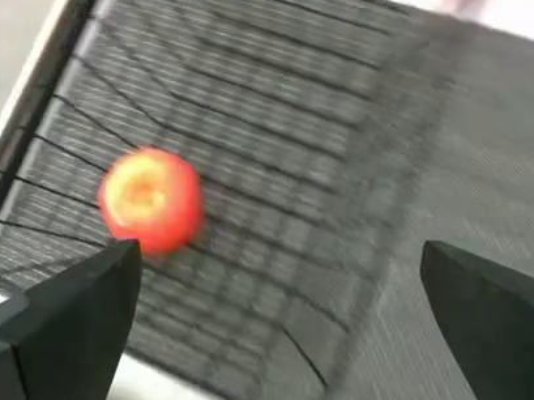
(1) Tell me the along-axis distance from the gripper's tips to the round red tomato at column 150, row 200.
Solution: 16.5 centimeters
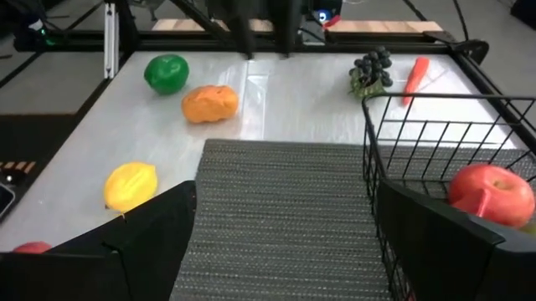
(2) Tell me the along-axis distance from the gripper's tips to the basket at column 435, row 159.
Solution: 23.5 centimeters
